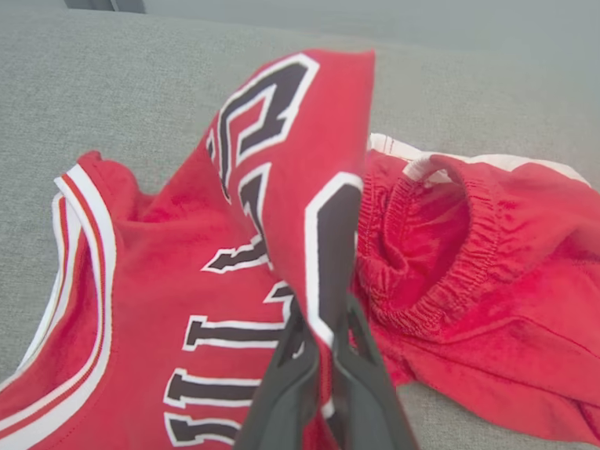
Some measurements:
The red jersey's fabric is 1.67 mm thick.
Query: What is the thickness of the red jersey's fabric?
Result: The red jersey's fabric is 1.67 mm thick.
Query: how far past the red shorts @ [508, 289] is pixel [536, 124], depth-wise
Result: 112 millimetres
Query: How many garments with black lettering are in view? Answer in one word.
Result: One
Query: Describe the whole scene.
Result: A dark gripper reaches in from the bottom of the photo and holds up part of a red jersey with black, white-edged lettering. Another red garment with a gathered waistband lies crumpled to the right. Both are on a grey textured surface.
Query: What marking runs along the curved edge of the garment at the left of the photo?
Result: White and red stripes
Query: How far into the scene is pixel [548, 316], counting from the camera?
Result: 188 millimetres
